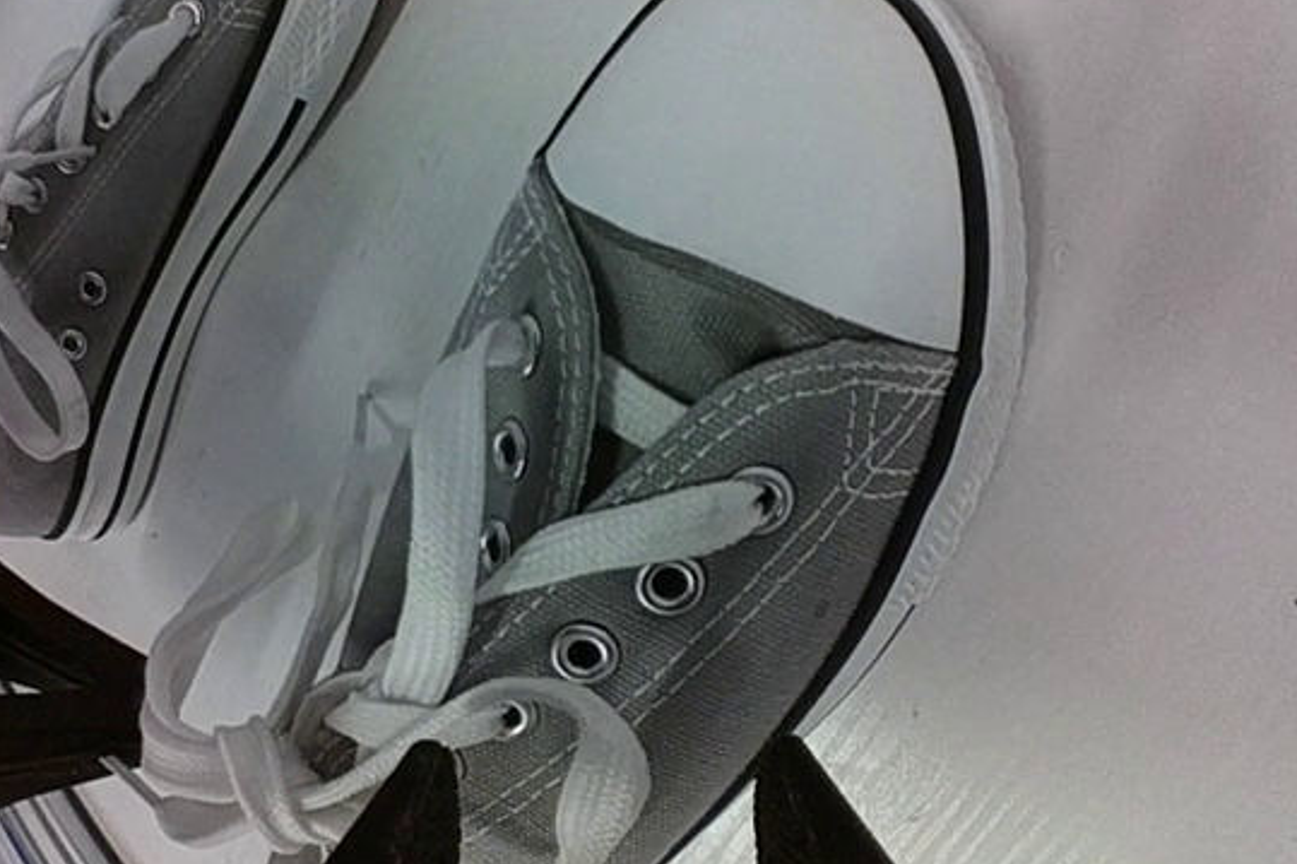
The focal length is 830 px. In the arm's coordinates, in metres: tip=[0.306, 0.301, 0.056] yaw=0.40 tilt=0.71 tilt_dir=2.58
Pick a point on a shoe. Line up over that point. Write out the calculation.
Shoe: pixel (713, 412)
Spot straight below the gripper: (684, 721)
Offset right in the image: about 0.007 m
Offset up in the image: about 0.045 m
Image right, in the arm's axes = (cos(yaw), sin(yaw)) = (cos(0.40), sin(0.40)) = (0.921, 0.389)
Image up, in the arm's axes = (-sin(yaw), cos(yaw)) = (-0.389, 0.921)
Move = offset right * image right + offset up * image up = 0.007 * (0.921, 0.389) + 0.045 * (-0.389, 0.921) = (-0.011, 0.044) m
New position = tip + move = (0.306, 0.301) + (-0.011, 0.044) = (0.295, 0.345) m
Length of the move = sqrt((-0.011)^2 + 0.044^2) = 0.045 m
Lined up already (within 0.02 m)? 0.045 >= 0.02, so no
